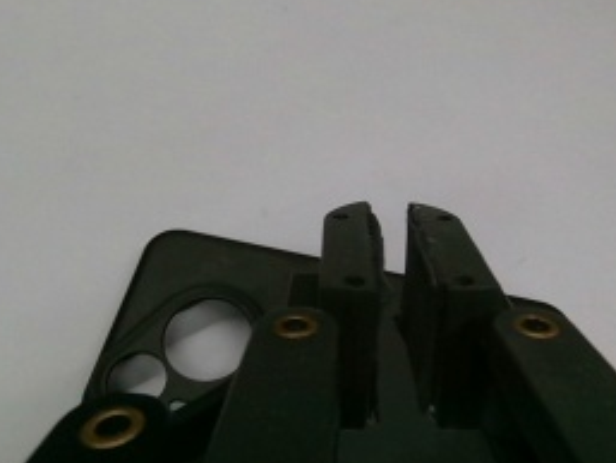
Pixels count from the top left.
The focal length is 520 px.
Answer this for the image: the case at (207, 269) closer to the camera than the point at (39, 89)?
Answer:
yes
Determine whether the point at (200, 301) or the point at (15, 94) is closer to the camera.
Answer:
The point at (200, 301) is closest.
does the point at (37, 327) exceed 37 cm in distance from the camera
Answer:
no
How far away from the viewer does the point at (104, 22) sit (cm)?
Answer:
Somewhere near 27.6 cm.
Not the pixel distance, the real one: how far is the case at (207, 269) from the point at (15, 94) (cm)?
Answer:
Around 12.9 cm, point to point.
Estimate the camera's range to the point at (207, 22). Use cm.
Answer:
28.3 cm or so.
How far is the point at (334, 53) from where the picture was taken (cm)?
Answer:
That's 27.9 cm.
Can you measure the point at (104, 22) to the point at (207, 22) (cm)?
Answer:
Estimated: 5.1 cm.
